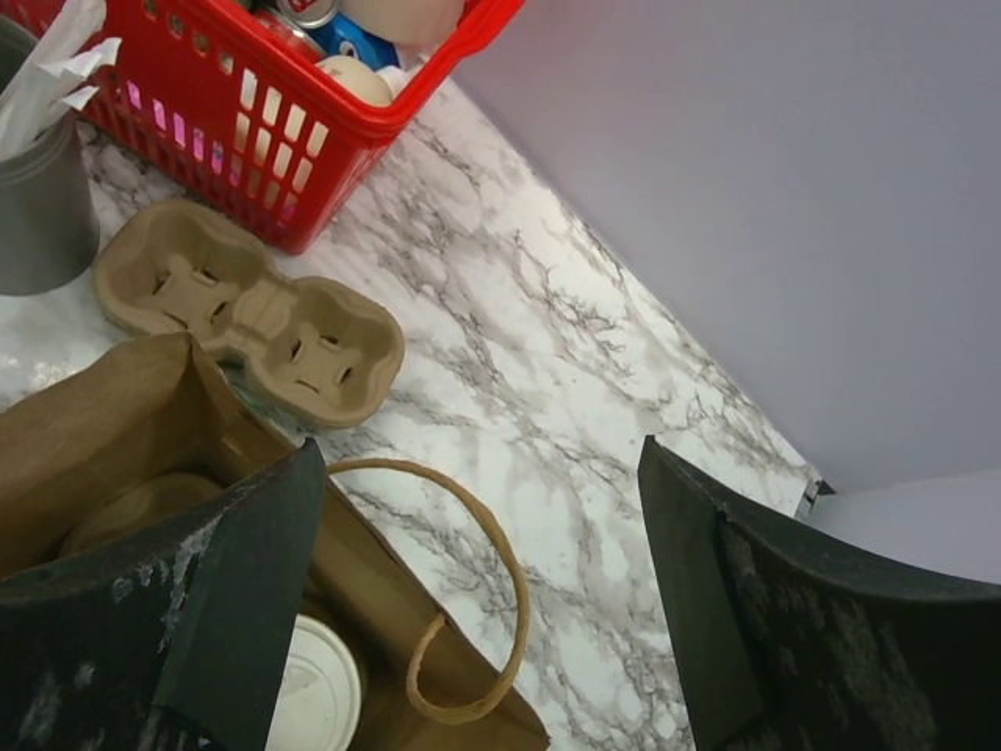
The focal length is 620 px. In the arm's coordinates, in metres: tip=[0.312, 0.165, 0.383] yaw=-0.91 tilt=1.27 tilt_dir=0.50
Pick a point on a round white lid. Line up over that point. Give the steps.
Round white lid: pixel (318, 707)
Going straight down, the gripper lands at: (368, 517)
Offset right in the picture ≈ 0.010 m (measured in the arm's xy plane; from this camera angle, the point appears left of the landing spot)
Offset up in the picture ≈ -0.081 m
Picture right, in the arm's axes = (cos(yaw), sin(yaw)) = (cos(-0.91), sin(-0.91)) = (0.614, -0.790)
Picture up, in the arm's axes = (-sin(yaw), cos(yaw)) = (0.790, 0.614)
Move = offset right * picture right + offset up * picture up = 0.010 * (0.614, -0.790) + (-0.081) * (0.790, 0.614) = (-0.058, -0.058) m
Goal = tip + move = (0.312, 0.165) + (-0.058, -0.058) = (0.254, 0.107) m
Distance to move = sqrt((-0.058)^2 + (-0.058)^2) = 0.082 m
Already lined up (within 0.02 m)? 0.082 >= 0.02, so no
